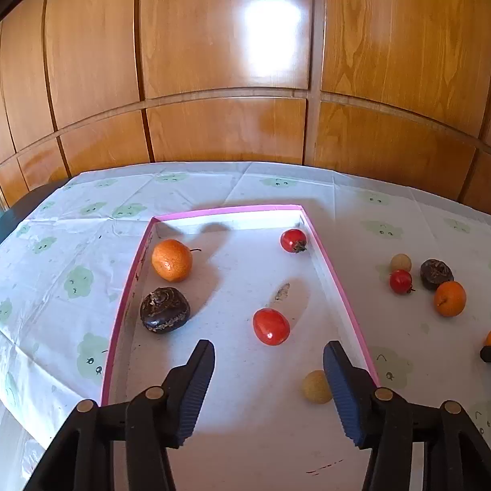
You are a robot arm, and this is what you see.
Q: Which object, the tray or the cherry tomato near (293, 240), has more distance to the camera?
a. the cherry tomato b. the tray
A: a
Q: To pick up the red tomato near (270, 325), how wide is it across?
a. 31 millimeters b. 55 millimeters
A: a
